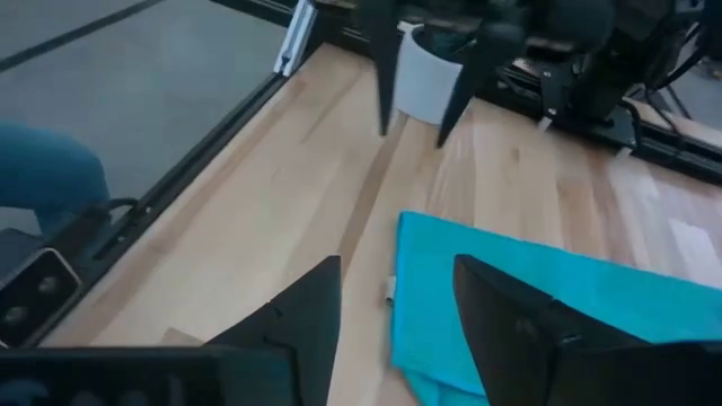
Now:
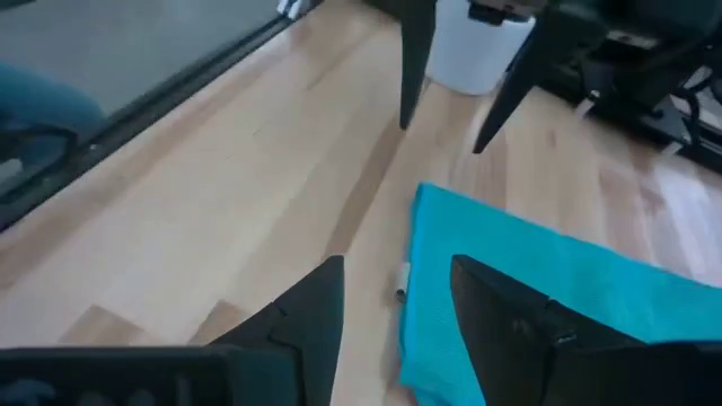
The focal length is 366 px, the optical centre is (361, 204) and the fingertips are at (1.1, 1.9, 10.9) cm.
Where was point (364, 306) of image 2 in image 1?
[362, 311]
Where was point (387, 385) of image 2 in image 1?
[383, 368]
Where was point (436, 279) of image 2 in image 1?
[417, 286]
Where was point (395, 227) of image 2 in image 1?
[383, 248]
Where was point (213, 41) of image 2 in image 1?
[226, 106]
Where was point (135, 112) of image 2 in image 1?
[176, 175]
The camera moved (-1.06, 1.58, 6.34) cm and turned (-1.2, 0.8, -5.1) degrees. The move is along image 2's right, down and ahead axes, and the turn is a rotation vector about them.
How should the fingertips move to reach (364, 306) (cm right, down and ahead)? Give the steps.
Same point in image 1: (362, 311)
Lens distortion: small, but the shift is too small to rely on once the turn is undone
Depth ≈ 18.9 cm
Right of the camera = (x - centre x) × depth / focal length = (364 - 361) × 18.9 / 366 = 0.2 cm
Down from the camera = (y - centre y) × depth / focal length = (306 - 204) × 18.9 / 366 = 5.3 cm
Offset = (right, down, depth) - fingertips = (0.2, 5.3, 18.9) - (1.1, 1.9, 10.9) = (-0.9, 3.4, 8.0) cm
Between the fingers? no
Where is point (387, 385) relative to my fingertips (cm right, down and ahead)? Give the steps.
Same point in image 1: (383, 368)
Lens distortion: small
Without the rotation = (383, 368) rotated by (1.2, -0.8, 5.1) degrees = (364, 360)
Disparity in y = 360 - 385 = -25 px
Pixels from centre = 360 - 204 = 156 px
Depth = (focal length × move down - pixels from centre × move ahead) / disparity = (366 × 1.58 - 156 × 6.34) / (-25) = (578.28 - 989.04) / (-25) = -410.76 / (-25) = 16.4 cm
Right of the camera = (x - centre x) × depth / focal length = (387 - 361) × 16.4 / 366 = 1.2 cm
Down from the camera = (y - centre y) × depth / focal length = (385 - 204) × 16.4 / 366 = 8.1 cm
Offset = (right, down, depth) - fingertips = (1.2, 8.1, 16.4) - (1.1, 1.9, 10.9) = (0.1, 6.2, 5.5) cm
Between the fingers? no
